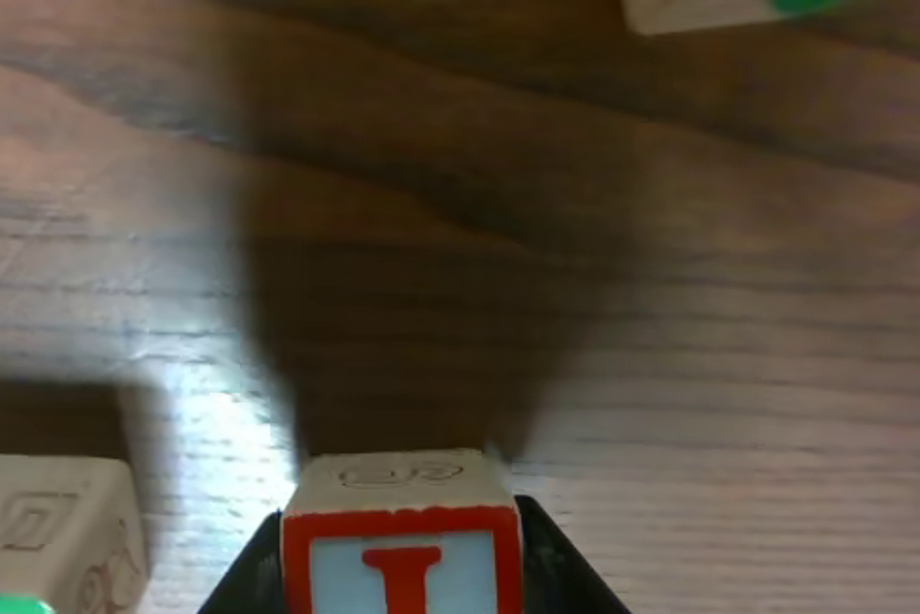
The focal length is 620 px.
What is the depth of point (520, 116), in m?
0.084
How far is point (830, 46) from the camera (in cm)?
8.2
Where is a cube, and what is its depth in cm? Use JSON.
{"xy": [401, 522], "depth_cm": 7.7}
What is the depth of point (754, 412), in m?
0.103
